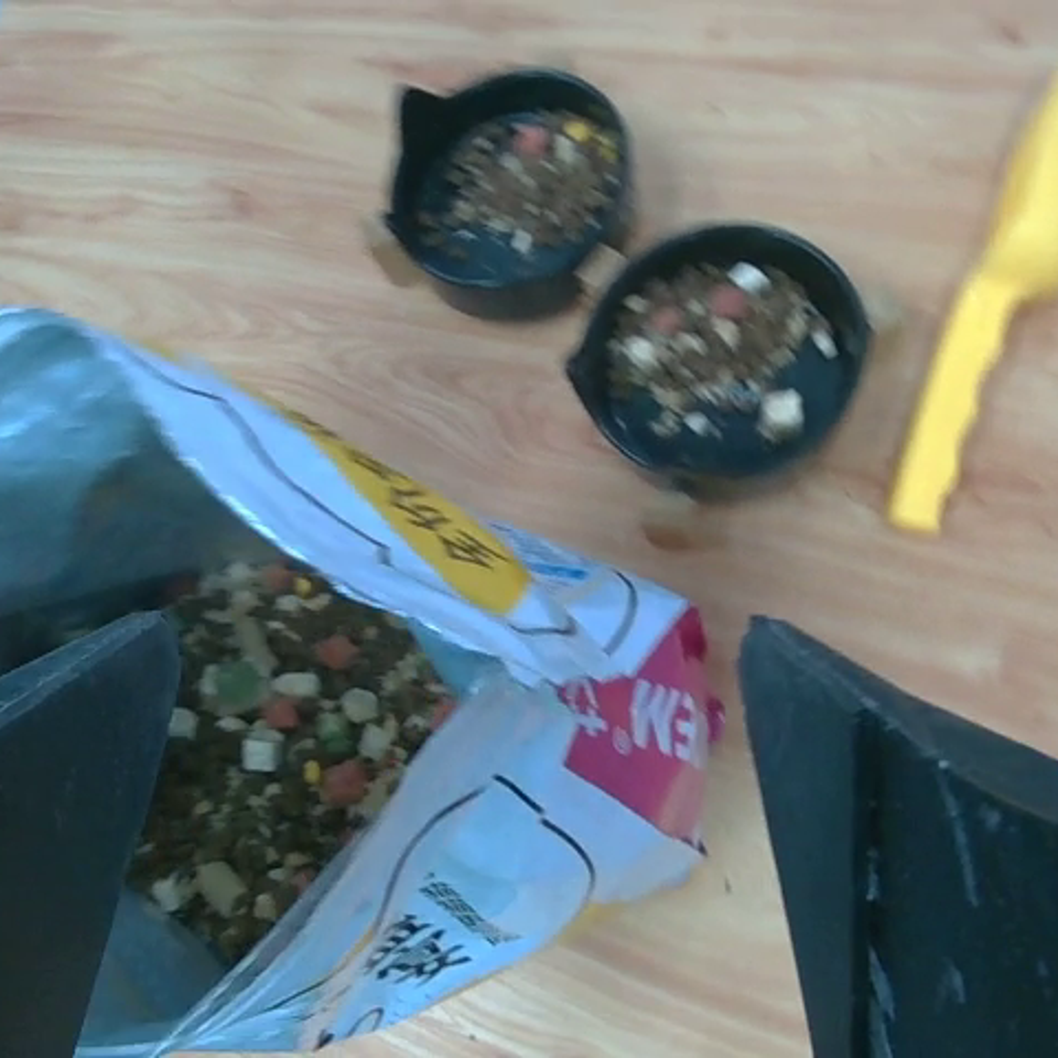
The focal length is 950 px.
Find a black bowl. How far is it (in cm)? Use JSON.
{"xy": [499, 285], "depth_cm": 46.6}
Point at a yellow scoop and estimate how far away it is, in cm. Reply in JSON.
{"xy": [1050, 210], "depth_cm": 39.9}
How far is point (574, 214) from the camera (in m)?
0.49
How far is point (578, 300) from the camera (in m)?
0.50
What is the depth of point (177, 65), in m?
0.65
